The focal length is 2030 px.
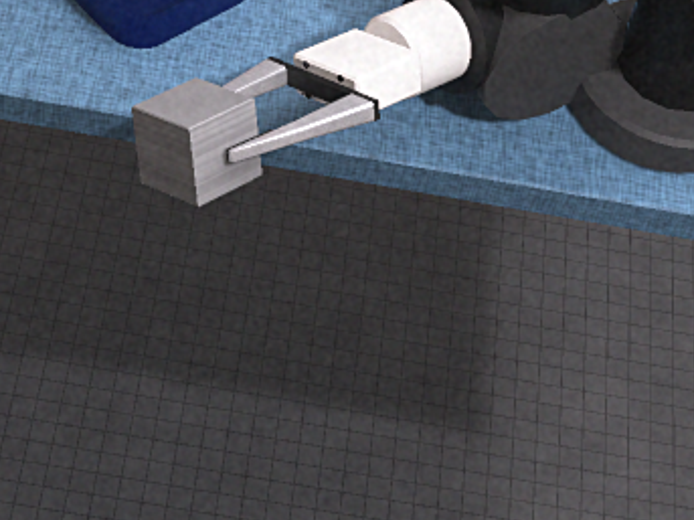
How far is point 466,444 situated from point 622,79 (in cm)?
69.2

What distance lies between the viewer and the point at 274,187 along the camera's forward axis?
2.18 meters

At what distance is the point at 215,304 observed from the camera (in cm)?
208.1

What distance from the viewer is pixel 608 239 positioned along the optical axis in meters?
2.21

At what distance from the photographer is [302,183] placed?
7.197 ft

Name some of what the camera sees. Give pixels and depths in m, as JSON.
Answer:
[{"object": "block", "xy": [195, 140], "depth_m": 1.215}]

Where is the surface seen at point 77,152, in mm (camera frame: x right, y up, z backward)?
(-288, 115, -2169)

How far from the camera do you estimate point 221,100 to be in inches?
48.88

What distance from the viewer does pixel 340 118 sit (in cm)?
126.2

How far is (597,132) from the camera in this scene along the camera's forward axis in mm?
1414

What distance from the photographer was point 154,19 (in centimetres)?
138.6

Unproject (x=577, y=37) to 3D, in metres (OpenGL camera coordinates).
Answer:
(0.155, 0.150, -1.366)
